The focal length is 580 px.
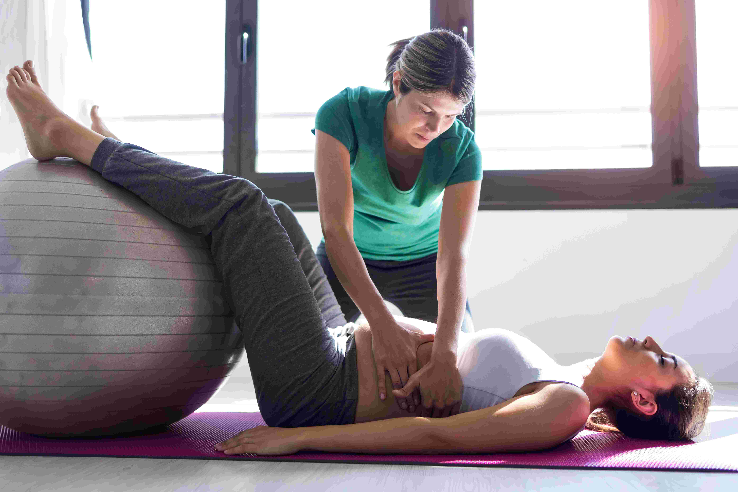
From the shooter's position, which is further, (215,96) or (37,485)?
(215,96)

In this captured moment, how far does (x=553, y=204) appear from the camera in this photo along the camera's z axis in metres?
3.00

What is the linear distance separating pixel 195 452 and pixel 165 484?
0.78 ft

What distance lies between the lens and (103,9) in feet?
11.5

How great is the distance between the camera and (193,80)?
3.44 m

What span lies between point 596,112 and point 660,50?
437 mm

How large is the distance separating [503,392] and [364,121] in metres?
0.88

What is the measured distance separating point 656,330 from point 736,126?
1301 mm

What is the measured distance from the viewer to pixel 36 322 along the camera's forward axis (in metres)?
1.17

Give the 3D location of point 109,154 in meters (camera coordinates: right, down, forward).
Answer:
(-0.61, -0.22, 1.37)

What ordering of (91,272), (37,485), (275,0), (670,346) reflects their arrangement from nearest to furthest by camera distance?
(37,485) < (91,272) < (670,346) < (275,0)

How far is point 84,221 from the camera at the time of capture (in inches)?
48.5

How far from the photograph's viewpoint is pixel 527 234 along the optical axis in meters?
2.97

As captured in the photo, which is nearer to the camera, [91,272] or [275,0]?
[91,272]

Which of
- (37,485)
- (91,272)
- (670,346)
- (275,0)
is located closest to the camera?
(37,485)

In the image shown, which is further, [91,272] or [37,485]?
[91,272]

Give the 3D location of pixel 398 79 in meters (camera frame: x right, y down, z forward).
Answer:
(0.08, -0.46, 1.61)

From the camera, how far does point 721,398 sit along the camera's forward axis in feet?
7.57

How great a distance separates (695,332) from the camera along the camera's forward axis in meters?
2.83

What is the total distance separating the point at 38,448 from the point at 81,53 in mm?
2752

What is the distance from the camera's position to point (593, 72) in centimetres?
323

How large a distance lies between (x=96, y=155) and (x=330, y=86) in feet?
7.17

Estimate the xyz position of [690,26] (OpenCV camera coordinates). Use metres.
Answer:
(1.70, -1.16, 3.07)
